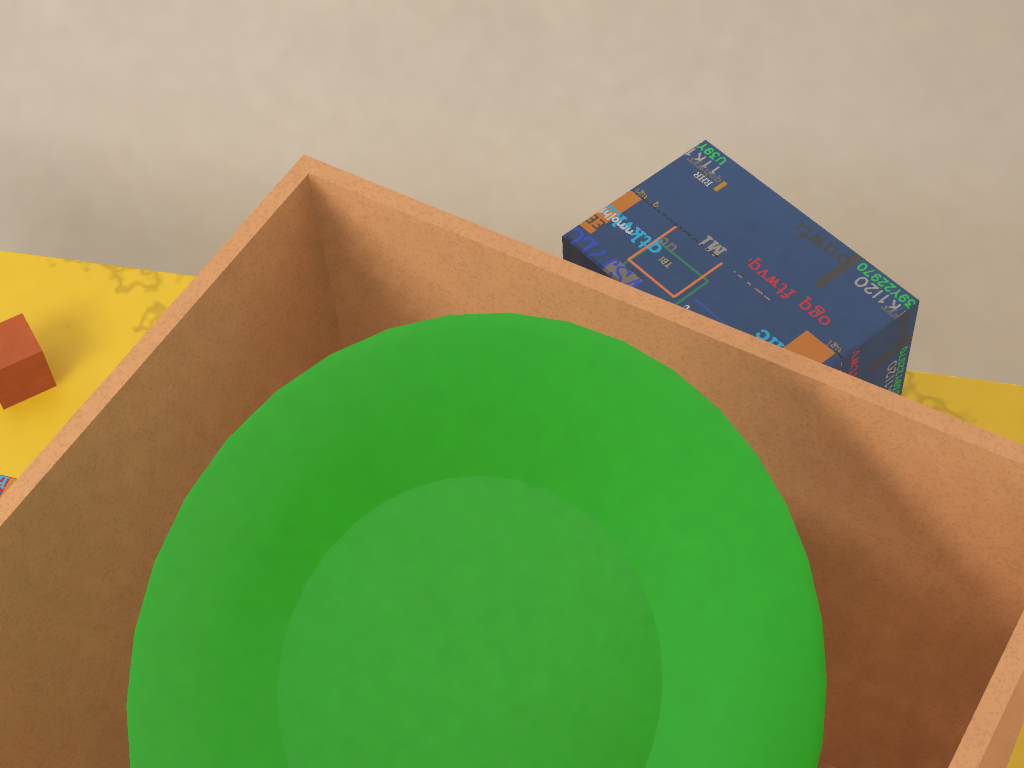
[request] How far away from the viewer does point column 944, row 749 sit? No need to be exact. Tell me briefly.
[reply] I'd estimate 24 in.
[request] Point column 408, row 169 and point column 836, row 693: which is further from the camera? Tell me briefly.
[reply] Point column 408, row 169 is more distant.
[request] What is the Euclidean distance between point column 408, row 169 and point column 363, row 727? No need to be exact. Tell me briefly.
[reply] Estimated: 23 in.
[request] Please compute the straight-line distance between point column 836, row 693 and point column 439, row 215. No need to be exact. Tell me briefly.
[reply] 9 in
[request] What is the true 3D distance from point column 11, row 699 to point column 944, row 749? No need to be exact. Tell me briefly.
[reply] Close to 12 in.
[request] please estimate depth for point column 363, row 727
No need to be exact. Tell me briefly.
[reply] It's 18 in away.
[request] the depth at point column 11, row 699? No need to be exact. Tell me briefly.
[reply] The camera is 21 in from point column 11, row 699.
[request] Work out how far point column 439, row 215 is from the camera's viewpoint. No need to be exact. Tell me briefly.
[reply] It's 22 in away.
